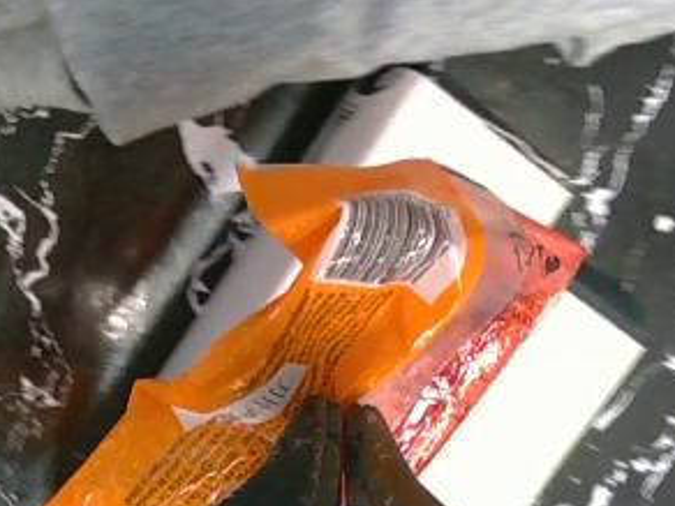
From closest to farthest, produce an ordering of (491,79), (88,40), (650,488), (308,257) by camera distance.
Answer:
1. (308,257)
2. (88,40)
3. (491,79)
4. (650,488)

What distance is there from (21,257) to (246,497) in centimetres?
15.8

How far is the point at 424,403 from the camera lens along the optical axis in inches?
5.61

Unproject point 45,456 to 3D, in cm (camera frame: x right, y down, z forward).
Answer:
(-8.2, 5.7, 25.3)

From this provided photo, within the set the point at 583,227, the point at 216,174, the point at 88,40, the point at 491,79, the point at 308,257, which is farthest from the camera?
the point at 583,227

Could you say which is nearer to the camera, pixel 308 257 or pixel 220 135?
pixel 308 257

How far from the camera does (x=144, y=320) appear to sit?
0.252m

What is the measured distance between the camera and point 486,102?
10.57 inches

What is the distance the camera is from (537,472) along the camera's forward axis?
274mm

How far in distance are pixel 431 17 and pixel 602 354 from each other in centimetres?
11.7

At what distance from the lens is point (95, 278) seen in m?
0.243

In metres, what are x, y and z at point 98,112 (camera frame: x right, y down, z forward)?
(-0.050, -0.029, 0.191)

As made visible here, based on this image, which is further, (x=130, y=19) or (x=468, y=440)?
(x=468, y=440)

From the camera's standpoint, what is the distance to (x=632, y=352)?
0.272m

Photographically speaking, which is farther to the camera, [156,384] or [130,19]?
[130,19]

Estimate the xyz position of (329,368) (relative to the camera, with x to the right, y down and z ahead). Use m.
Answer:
(-0.001, 0.017, 0.134)

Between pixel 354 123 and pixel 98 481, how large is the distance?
0.398 feet

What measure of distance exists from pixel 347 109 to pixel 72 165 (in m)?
0.072

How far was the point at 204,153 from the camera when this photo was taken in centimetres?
24.3

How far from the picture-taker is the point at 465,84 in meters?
0.264

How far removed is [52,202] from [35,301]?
1.07 inches

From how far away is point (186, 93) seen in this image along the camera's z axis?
19.6cm

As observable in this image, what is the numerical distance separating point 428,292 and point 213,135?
0.122 meters
